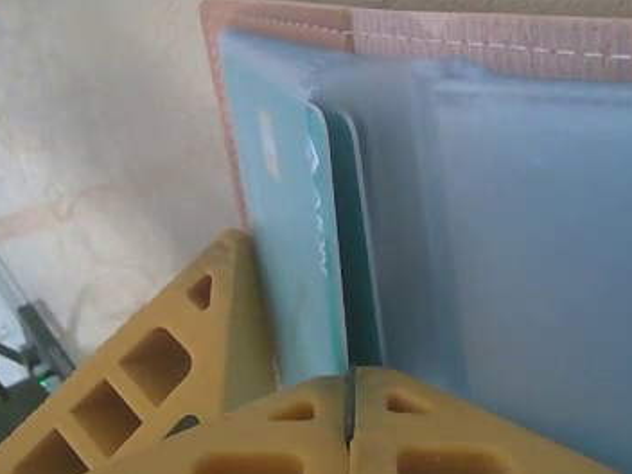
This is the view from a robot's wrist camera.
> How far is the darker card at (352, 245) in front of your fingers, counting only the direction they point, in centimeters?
2.0 centimeters
